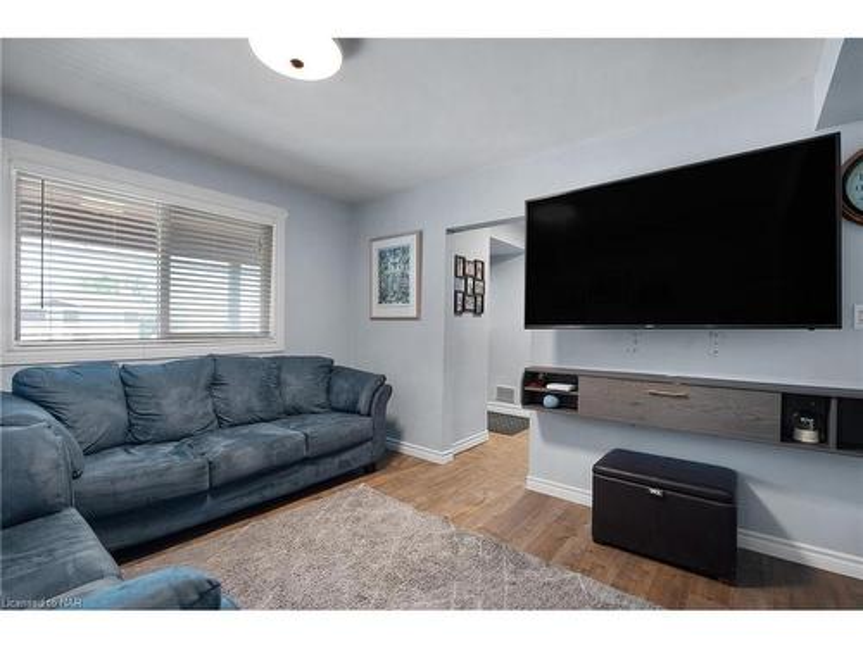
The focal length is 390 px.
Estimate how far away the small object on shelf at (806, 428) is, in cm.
182.2
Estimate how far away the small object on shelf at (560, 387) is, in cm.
250.4
